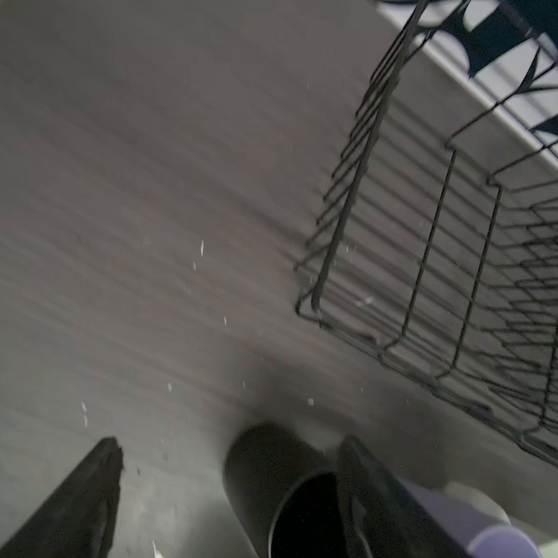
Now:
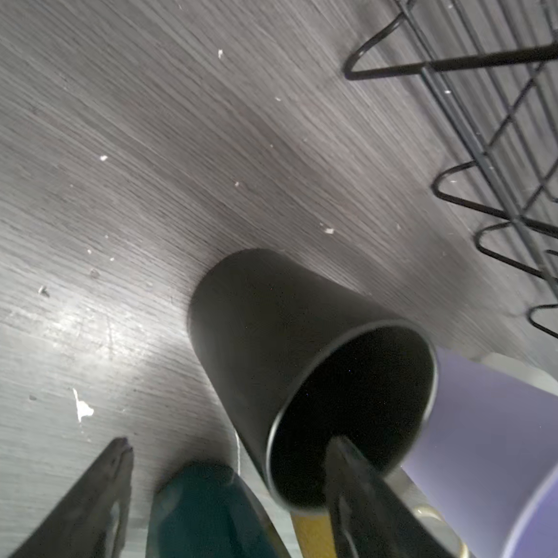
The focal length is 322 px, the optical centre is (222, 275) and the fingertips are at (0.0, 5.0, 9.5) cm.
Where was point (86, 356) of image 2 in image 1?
[161, 516]
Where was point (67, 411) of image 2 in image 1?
out of view
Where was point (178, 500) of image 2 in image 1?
out of view
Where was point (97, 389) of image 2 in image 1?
[168, 541]
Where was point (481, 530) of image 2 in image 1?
out of view
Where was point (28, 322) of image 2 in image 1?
[129, 493]
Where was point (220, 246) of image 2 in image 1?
[238, 426]
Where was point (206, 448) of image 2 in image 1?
out of view
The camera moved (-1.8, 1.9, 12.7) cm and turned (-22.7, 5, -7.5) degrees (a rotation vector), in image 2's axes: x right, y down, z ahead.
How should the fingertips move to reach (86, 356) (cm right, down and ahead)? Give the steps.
Match in image 1: (161, 516)
Lens distortion: small
Without the rotation = (161, 516) rotated by (22.7, -5, 7.5) degrees = (126, 350)
Shift in x = 126 - 86 = 40 px
Pixels from centre = 126 - 222 = -96 px
Depth = (focal length × move right - pixels from centre × move ahead) / shift = (322 × (-1.8) - (-96) × 12.7) / 40 = (-579.6 - (-1219.2)) / 40 = 639.6 / 40 = 16.0 cm
Right of the camera ≈ -6.8 cm
Down from the camera ≈ 3.8 cm
From the fingertips = (right, down, depth) - fingertips = (-6.8, 3.8, 16.0) - (0.0, 5.0, 9.5) = (-6.8, -1.2, 6.5) cm
Would closing now pinch that exact spot? no
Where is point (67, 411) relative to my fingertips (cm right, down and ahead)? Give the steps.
Match in image 1: out of view, so can't triangulate
Depth by eye ≈ 16.9 cm
Right of the camera ≈ -8.2 cm
Down from the camera ≈ 6.7 cm
From the fingertips = (right, down, depth) - fingertips = (-8.2, 6.7, 16.9) - (0.0, 5.0, 9.5) = (-8.2, 1.7, 7.4) cm
Would closing now pinch that exact spot? no
